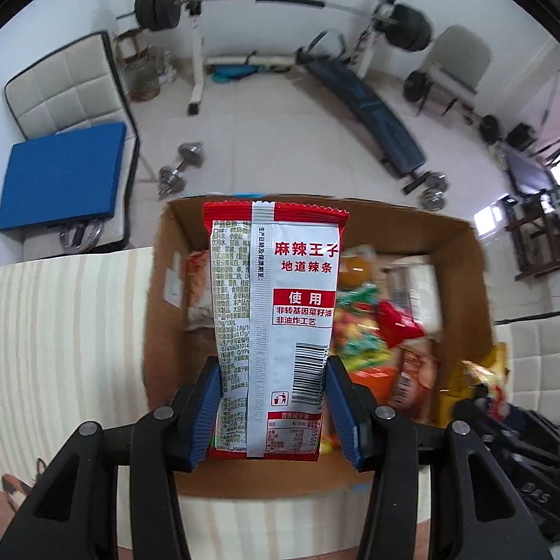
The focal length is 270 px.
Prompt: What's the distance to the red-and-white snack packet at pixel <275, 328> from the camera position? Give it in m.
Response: About 0.111 m

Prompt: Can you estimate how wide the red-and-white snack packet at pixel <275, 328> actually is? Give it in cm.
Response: About 5.0 cm

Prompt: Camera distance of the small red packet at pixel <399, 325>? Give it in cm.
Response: About 25.7 cm

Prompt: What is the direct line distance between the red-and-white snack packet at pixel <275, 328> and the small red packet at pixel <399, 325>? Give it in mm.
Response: About 200 mm

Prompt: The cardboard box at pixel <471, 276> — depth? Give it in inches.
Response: About 9.3 in

